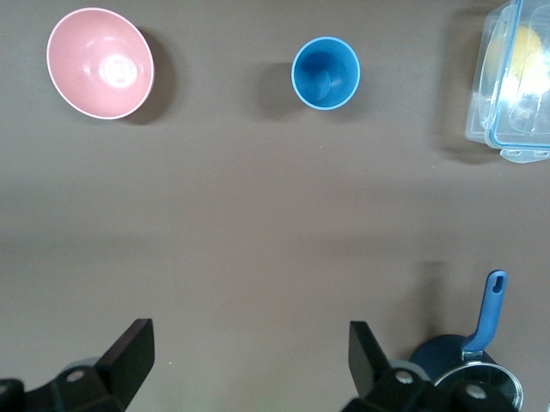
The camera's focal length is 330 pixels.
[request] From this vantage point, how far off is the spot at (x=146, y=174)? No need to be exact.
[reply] Depth: 525 millimeters.
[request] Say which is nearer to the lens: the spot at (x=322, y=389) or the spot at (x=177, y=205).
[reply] The spot at (x=177, y=205) is closest.
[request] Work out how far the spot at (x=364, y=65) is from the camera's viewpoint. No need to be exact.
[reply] Maybe 499 millimeters.
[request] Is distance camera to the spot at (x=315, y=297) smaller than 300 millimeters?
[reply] Nope.
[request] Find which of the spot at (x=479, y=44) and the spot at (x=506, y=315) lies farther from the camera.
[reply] The spot at (x=506, y=315) sits farther back.
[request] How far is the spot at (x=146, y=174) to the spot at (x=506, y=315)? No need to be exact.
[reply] About 698 millimeters.
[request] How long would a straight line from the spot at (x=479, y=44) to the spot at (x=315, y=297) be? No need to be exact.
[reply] About 482 millimeters, straight-line.
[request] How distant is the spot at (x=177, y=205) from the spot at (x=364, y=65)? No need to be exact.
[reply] Looks like 364 millimeters.
